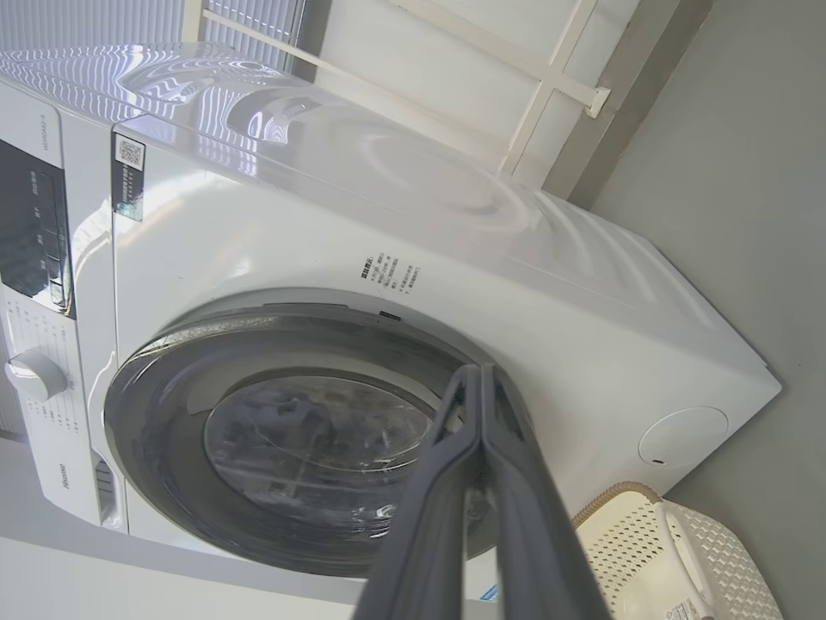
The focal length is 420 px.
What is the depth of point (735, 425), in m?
0.455
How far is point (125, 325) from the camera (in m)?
0.334
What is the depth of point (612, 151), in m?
0.893
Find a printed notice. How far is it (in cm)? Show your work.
Pixel: (388, 272)
Edge pixels: (365, 262), (414, 283)
Apparent size = sqrt((414 - 365)**2 + (283 - 262)**2) = 53 px
Physical size ~ 4.1 cm
Distance = focal length * physical size / apparent size = 420 * 4.1 / 53 = 32.5 cm
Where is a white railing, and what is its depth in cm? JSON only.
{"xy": [545, 70], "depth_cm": 88.2}
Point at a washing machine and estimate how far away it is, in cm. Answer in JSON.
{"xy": [262, 259], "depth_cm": 31.7}
